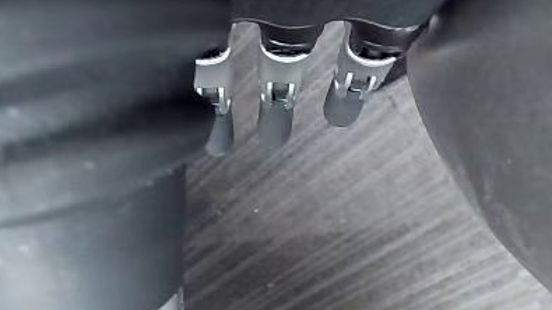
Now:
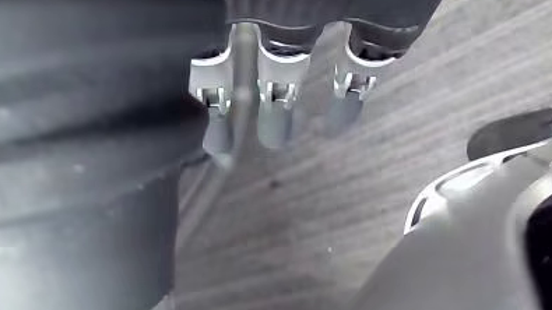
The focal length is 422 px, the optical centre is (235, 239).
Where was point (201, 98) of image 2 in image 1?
on the gripper
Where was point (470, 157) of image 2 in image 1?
hidden
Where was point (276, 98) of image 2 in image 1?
on the gripper
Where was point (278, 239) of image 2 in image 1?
[208, 221]
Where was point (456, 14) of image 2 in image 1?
out of view
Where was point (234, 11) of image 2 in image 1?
on the gripper
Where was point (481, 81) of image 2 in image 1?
hidden
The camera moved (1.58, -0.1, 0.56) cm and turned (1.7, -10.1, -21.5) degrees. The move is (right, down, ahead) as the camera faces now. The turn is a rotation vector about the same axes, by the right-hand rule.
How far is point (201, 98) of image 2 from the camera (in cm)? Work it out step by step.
Same point in image 1: it moves with the camera, so can't triangulate
Depth by eye ~ 12.2 cm
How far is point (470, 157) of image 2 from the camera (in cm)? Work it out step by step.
Same point in image 1: hidden, so can't triangulate
Depth by eye ~ 55.3 cm
